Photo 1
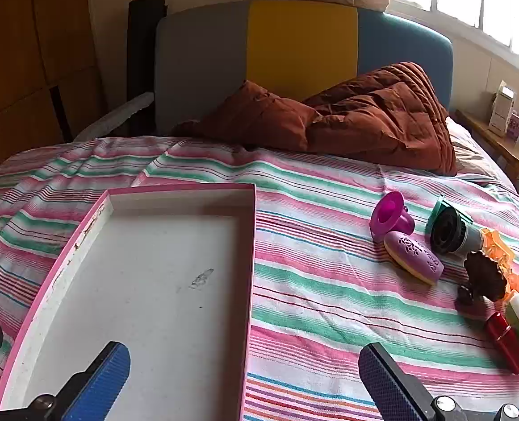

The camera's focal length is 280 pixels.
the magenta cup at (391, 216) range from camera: 0.274 m
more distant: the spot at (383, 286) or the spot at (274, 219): the spot at (274, 219)
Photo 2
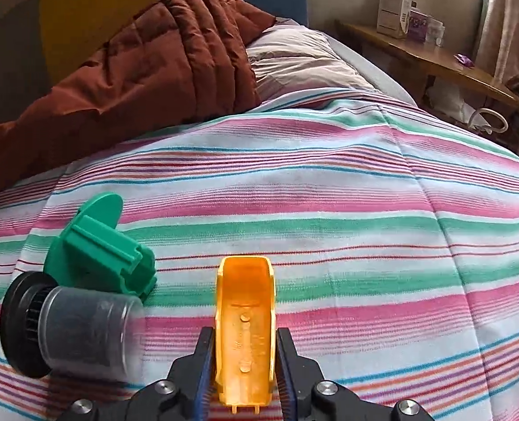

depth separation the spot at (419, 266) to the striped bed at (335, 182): 0.045 m
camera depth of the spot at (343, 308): 0.136 m
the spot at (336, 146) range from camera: 0.229 m
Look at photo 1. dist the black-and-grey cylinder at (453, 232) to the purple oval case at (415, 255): 0.066 m
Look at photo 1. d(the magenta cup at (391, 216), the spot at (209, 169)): 0.255 m
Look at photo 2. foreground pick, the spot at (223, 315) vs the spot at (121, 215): the spot at (223, 315)
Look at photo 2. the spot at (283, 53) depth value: 0.358 m
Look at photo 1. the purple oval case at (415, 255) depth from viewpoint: 0.238 m
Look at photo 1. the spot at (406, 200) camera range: 0.355 m
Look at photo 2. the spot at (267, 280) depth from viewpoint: 0.120 m
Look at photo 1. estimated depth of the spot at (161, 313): 0.199 m
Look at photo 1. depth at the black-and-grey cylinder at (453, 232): 0.250 m
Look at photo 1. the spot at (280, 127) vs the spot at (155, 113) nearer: the spot at (280, 127)
